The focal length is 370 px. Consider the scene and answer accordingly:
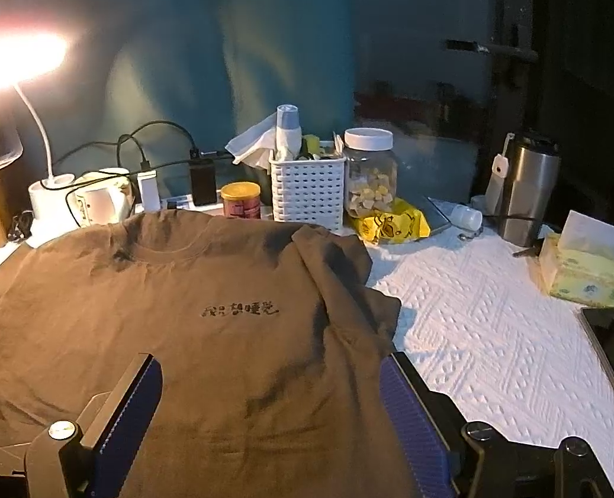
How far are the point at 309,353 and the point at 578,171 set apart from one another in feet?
1.44

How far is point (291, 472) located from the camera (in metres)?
0.23

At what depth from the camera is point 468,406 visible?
27.4cm

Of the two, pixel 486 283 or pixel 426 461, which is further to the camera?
pixel 486 283

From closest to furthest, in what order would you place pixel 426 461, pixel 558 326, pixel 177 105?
1. pixel 426 461
2. pixel 558 326
3. pixel 177 105

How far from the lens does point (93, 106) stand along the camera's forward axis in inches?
18.79

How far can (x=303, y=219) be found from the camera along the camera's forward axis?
1.629 ft

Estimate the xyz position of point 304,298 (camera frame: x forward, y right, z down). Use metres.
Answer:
(0.386, -0.003, 0.052)

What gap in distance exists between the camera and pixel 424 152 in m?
0.69

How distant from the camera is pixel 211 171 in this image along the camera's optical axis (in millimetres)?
524

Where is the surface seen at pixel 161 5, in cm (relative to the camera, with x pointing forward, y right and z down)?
(38.4, -18.3, -32.9)

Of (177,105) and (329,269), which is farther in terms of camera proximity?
(177,105)

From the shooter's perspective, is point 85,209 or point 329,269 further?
point 85,209

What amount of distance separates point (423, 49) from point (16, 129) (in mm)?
708

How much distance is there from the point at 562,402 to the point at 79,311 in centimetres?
51.8

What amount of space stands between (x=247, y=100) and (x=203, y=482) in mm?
472

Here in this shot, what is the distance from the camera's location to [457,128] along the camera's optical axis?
63.5 centimetres

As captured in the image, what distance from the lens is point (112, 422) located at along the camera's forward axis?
70 mm

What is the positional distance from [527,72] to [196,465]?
0.71 metres

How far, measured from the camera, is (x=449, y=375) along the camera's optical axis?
0.30 m

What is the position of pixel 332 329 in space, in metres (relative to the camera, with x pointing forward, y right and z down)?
(0.346, 0.025, 0.076)

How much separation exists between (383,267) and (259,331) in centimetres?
18.4

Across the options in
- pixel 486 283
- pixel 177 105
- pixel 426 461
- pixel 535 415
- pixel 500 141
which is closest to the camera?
pixel 426 461
